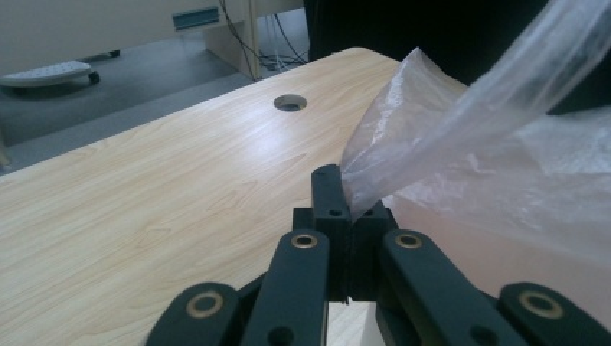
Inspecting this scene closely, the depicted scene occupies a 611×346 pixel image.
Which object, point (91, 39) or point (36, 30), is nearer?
point (36, 30)

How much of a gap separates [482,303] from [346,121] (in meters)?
0.391

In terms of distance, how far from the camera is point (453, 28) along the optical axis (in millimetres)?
929

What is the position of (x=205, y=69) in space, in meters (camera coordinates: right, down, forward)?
(-0.569, -0.588, 1.782)

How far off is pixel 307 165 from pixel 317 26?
119.9cm

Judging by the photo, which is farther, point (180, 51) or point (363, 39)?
point (180, 51)

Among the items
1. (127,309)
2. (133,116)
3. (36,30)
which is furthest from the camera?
(133,116)

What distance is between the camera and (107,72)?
173.3 centimetres

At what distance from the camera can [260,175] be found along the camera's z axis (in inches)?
13.80

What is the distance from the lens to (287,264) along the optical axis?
0.213 ft

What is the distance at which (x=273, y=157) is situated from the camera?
37.3cm

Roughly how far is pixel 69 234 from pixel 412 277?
0.331m

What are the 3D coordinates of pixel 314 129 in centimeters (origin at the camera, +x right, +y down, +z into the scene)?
(1.4, -5.8, 41.8)

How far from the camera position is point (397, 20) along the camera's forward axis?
3.565 ft

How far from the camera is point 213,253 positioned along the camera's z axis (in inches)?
10.89

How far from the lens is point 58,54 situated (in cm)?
115.1

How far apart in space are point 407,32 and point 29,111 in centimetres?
168.3
